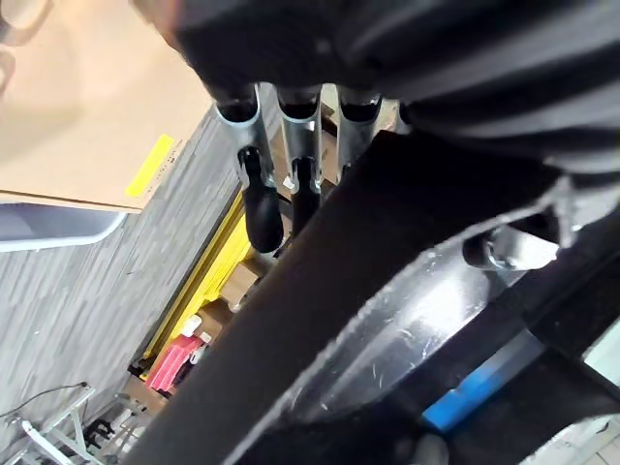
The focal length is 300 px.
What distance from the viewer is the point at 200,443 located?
3.44 inches

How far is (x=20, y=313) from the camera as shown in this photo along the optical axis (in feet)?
3.419

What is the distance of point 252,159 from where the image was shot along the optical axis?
14.1cm

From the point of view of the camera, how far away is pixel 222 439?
8.4 cm

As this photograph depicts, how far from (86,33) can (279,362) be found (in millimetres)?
296

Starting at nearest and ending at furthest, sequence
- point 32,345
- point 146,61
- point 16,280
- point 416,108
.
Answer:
point 416,108 < point 146,61 < point 16,280 < point 32,345

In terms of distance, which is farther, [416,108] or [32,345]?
[32,345]

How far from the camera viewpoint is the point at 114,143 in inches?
12.80

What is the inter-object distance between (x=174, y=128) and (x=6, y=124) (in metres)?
0.189

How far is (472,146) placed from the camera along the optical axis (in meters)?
0.084

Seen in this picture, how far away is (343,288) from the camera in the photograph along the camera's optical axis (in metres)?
0.083

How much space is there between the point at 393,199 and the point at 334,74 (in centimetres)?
3.6

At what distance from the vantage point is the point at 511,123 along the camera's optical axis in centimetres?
7.2

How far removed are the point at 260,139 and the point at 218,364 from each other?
0.307ft

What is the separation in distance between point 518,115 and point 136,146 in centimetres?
39.6

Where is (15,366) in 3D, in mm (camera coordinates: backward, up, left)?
(-1172, -443, 1172)

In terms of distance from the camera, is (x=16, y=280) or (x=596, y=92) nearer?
(x=596, y=92)

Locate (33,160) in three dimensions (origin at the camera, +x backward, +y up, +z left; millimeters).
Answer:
(-259, 79, 243)

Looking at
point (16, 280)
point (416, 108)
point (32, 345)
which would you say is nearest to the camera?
point (416, 108)

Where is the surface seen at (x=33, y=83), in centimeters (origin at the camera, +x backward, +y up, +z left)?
(-21.9, 12.4, 20.7)

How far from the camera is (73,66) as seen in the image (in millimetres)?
235

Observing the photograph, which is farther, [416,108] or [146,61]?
[146,61]

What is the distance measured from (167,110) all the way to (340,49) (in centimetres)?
36.5
